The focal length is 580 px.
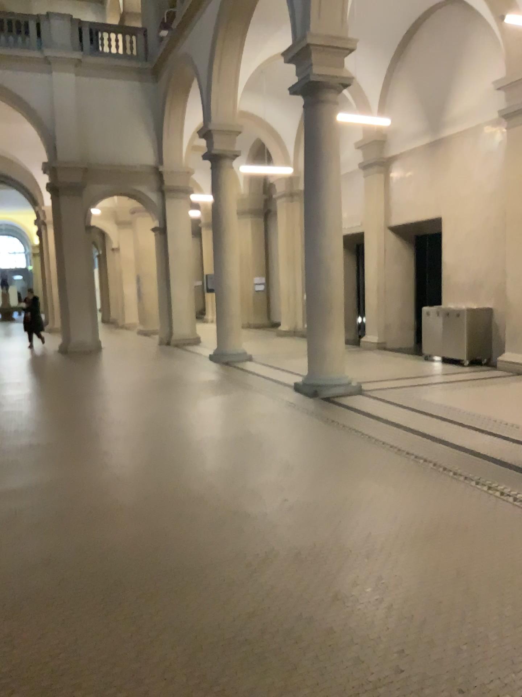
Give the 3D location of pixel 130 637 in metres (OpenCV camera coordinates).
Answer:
(-0.59, 1.35, 2.66)

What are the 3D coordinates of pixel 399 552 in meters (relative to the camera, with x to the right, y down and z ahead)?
(0.81, 1.23, 3.39)

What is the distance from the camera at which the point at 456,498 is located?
4199mm

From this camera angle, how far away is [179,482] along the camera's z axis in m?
4.70

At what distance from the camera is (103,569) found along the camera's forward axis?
10.8 feet

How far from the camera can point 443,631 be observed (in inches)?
104

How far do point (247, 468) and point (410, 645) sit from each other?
2.57m

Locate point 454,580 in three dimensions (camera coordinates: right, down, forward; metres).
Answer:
(1.02, 1.26, 3.07)

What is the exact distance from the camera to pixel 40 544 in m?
3.64

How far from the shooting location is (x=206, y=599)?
2949 millimetres

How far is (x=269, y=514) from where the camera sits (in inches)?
157

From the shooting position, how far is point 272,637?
2.62 meters

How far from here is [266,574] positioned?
10.4 ft

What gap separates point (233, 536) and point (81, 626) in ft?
3.75
